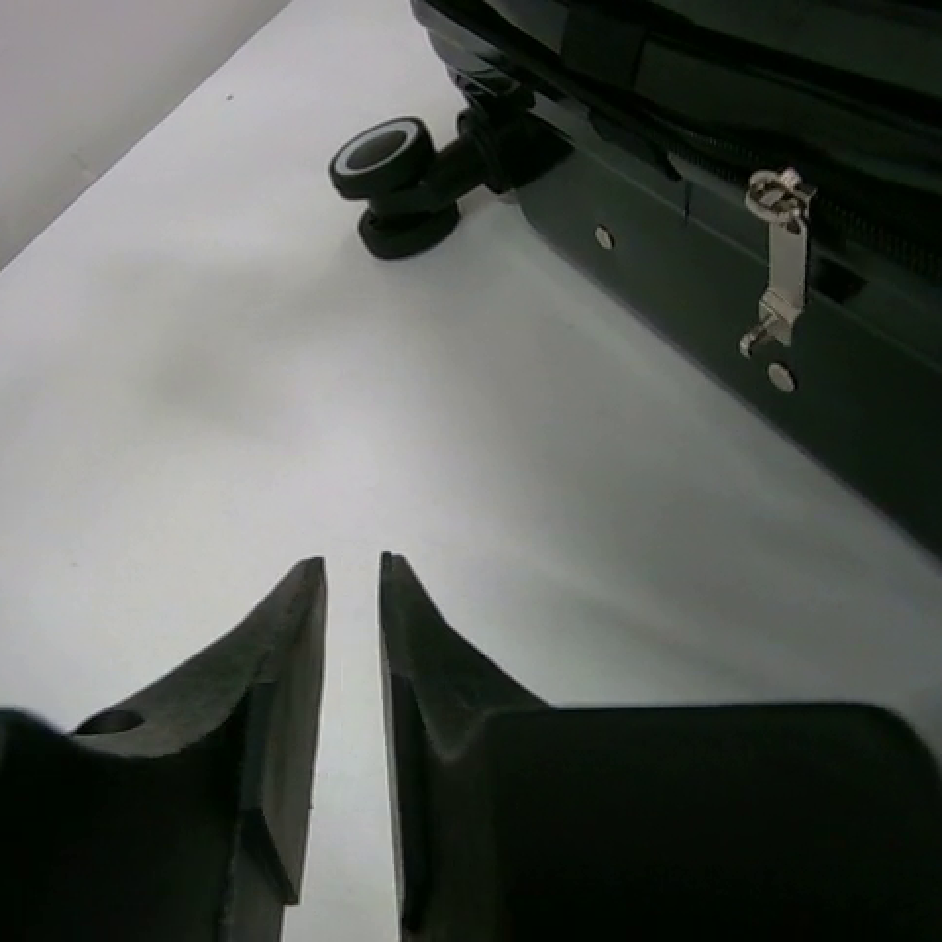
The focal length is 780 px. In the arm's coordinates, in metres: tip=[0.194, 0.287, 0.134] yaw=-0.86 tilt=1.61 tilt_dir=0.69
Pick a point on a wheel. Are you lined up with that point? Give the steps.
Wheel: pixel (385, 161)
Going straight down, the gripper lands at: (501, 766)
Offset right in the picture ≈ -0.005 m
Offset up in the picture ≈ 0.256 m
Picture right, in the arm's axes = (cos(yaw), sin(yaw)) = (cos(-0.86), sin(-0.86)) = (0.652, -0.758)
Picture up, in the arm's axes = (-sin(yaw), cos(yaw)) = (0.758, 0.652)
Move = offset right × picture right + offset up × picture up = -0.005 × (0.652, -0.758) + 0.256 × (0.758, 0.652) = (0.191, 0.171) m
Goal = tip + move = (0.194, 0.287) + (0.191, 0.171) = (0.385, 0.458) m
Length of the move = √(0.191² + 0.171²) = 0.256 m
Lined up (within 0.02 m)? 0.256 ≥ 0.02, so no
